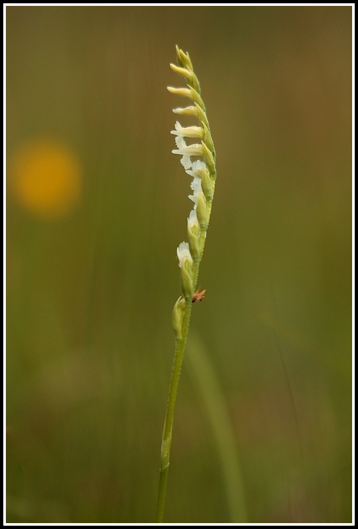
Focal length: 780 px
Of the blurred grass blade at (218,426) and the flower bud at (186,279), the one farther from the camera is the blurred grass blade.
The distance between the lens and the green stem at (174,382) is 200 mm.
